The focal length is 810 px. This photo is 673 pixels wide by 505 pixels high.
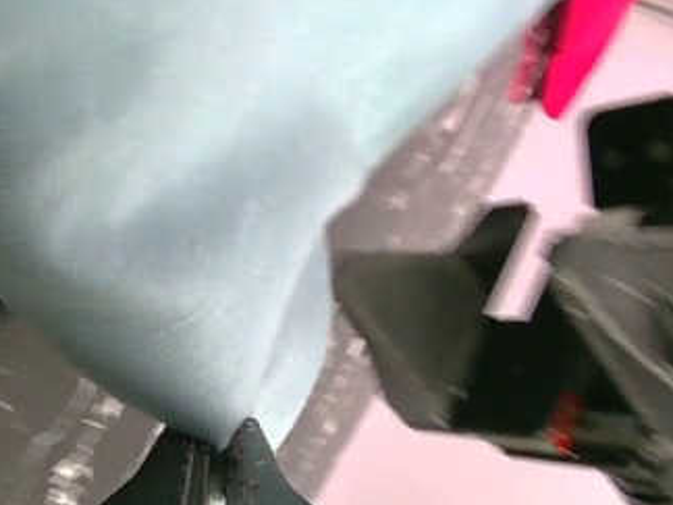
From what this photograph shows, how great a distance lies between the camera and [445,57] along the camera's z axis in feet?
0.699

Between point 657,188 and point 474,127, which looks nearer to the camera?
point 657,188

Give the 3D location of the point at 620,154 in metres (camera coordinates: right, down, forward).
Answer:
(0.108, -0.037, 0.334)

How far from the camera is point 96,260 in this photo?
4.46 inches

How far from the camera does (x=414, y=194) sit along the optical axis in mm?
417

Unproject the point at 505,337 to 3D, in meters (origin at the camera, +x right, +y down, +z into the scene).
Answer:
(0.061, 0.032, 0.303)

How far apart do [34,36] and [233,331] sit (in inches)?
2.12

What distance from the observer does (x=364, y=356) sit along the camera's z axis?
0.503 meters

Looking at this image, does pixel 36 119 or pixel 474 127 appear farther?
pixel 474 127

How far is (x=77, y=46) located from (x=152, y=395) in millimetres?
51

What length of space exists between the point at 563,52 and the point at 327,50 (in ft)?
1.547

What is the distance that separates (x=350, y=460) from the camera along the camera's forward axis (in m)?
0.662

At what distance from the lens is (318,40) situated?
0.161 metres

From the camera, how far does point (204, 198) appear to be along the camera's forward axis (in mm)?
137

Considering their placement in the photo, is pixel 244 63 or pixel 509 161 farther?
pixel 509 161

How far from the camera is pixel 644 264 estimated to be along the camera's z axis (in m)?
0.223

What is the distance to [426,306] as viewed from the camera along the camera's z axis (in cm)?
28.1

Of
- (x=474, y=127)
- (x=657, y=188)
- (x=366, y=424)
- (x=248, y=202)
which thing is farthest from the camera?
(x=366, y=424)

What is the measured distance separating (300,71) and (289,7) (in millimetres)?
14

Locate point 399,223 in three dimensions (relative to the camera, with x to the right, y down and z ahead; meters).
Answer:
(0.030, -0.014, 0.417)

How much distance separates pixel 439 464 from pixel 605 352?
1.537 ft

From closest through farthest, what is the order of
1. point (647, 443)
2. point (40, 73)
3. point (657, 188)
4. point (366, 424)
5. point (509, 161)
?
point (40, 73) → point (647, 443) → point (657, 188) → point (366, 424) → point (509, 161)

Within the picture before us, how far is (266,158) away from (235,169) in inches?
0.40
